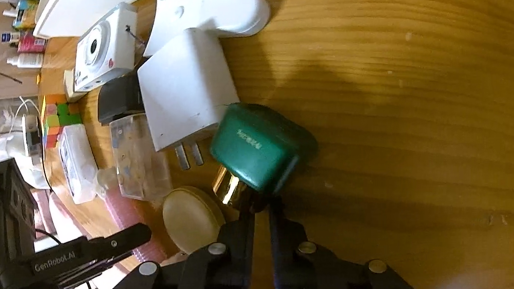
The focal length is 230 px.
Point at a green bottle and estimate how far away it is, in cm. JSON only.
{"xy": [257, 145], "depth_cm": 8.6}
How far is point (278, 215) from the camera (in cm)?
10.6
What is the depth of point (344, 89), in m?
0.10
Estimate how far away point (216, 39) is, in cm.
11.8
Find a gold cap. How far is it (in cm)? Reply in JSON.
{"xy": [233, 193], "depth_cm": 10.4}
